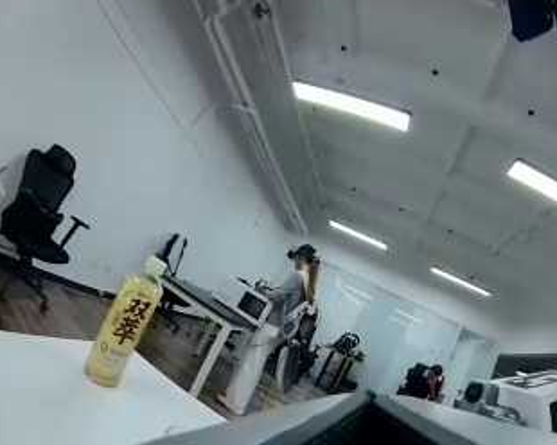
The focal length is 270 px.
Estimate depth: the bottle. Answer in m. 0.39 metres
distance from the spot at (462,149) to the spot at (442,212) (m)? 1.53 metres
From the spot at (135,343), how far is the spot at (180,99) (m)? 3.25 metres
